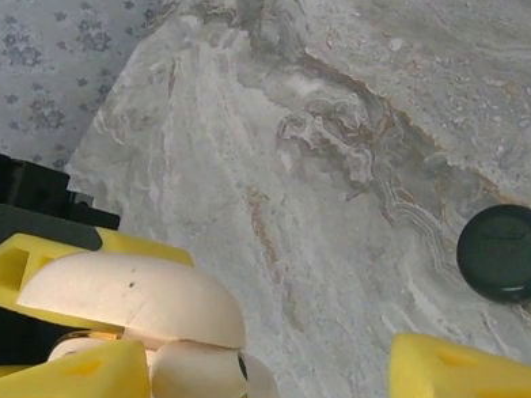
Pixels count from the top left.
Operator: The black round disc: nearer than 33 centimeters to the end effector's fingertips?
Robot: yes
